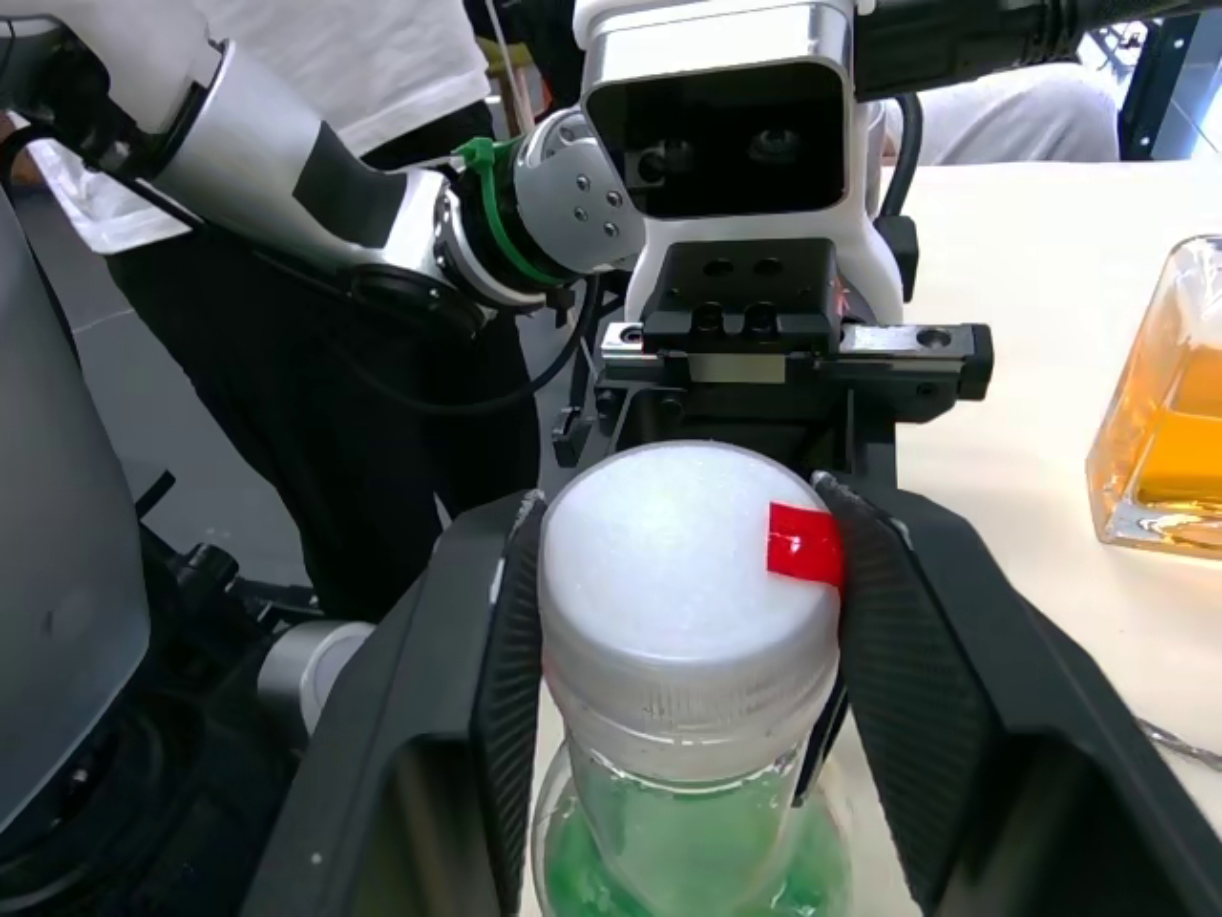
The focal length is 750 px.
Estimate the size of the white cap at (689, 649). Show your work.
Actual size ≈ 4.1 cm
Endpoints: (689, 442), (689, 780)
Size in the image = 780 - 442 = 338 px
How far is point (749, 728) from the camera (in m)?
0.082
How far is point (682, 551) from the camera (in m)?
0.087
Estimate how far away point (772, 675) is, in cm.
7.9
